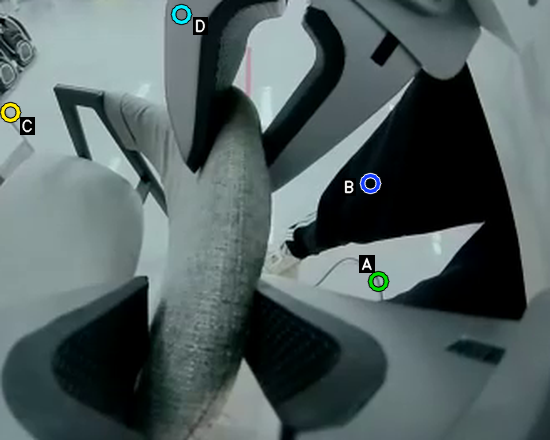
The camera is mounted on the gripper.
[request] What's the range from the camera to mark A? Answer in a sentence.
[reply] The distance from the camera to mark A comes out to 1026 mm.
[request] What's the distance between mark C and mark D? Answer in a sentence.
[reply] The distance from mark C to mark D is 1722 mm.
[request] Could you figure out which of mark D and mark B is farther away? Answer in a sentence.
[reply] Out of mark D and mark B, the one further from the camera is mark B.
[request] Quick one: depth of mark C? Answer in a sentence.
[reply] In this image, the depth of mark C is roughly 832 mm.
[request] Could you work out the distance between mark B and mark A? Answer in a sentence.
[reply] The straight-line distance between mark B and mark A is 717 mm.
